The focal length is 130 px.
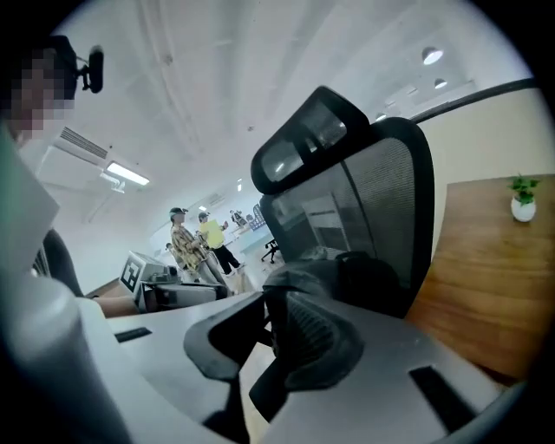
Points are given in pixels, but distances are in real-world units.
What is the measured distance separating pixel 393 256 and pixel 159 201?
4.858 m

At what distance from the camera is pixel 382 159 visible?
214 mm

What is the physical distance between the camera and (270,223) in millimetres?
513

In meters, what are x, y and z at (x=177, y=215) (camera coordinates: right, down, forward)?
(-1.385, -0.116, 1.541)

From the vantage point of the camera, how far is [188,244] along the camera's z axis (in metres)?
1.513

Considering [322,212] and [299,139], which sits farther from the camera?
[322,212]

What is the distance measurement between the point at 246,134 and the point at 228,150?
699 millimetres

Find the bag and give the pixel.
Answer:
(347, 270)

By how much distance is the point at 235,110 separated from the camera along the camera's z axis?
242.6 cm

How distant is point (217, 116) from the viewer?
231.3cm

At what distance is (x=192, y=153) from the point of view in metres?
2.888

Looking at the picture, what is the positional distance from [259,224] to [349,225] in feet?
4.926

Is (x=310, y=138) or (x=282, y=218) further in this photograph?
(x=282, y=218)

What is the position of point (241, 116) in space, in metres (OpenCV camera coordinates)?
(-0.920, -2.727, 2.704)

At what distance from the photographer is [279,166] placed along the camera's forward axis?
1.249ft

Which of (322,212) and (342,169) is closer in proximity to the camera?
(342,169)

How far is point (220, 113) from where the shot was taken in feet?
7.461

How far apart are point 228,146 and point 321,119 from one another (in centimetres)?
396.5
